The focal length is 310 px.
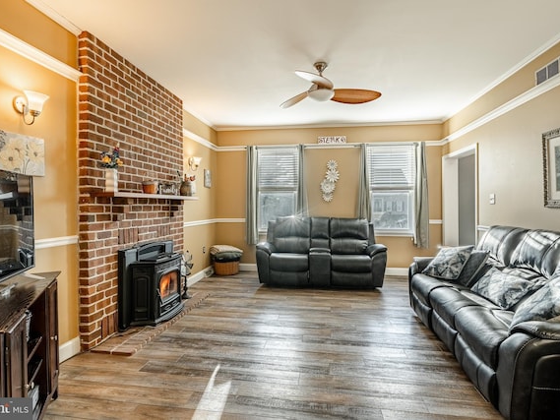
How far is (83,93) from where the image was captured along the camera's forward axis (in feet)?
8.97

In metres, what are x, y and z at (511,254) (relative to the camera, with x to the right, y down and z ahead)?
(2.18, 0.42, 2.95)

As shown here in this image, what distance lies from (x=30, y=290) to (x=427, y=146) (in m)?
5.89

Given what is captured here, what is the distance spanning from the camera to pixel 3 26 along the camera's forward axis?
6.95 ft

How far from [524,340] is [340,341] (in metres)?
1.56

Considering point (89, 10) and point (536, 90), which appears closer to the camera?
point (89, 10)

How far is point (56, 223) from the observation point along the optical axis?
2.53m

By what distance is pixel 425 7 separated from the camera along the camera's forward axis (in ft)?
7.85

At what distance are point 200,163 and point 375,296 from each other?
3.56 meters

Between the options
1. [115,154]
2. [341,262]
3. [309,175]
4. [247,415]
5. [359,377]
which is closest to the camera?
[247,415]

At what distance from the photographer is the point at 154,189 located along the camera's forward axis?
3.41m

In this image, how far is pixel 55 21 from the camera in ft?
8.22

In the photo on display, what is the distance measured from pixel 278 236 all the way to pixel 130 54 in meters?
3.44

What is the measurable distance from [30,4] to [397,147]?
5286mm

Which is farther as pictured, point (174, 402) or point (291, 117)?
point (291, 117)

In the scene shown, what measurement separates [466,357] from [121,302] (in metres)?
3.08

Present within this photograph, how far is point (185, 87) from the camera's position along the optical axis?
4.02m

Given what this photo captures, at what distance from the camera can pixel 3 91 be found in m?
2.13

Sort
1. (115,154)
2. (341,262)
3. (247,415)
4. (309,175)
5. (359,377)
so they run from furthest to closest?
1. (309,175)
2. (341,262)
3. (115,154)
4. (359,377)
5. (247,415)

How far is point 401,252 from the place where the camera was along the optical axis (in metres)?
5.74

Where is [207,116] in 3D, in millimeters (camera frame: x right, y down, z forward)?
(-1258, -1615, 5380)

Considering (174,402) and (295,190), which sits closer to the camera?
(174,402)

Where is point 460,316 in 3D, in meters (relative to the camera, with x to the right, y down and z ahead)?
(1.38, 0.81, 2.39)
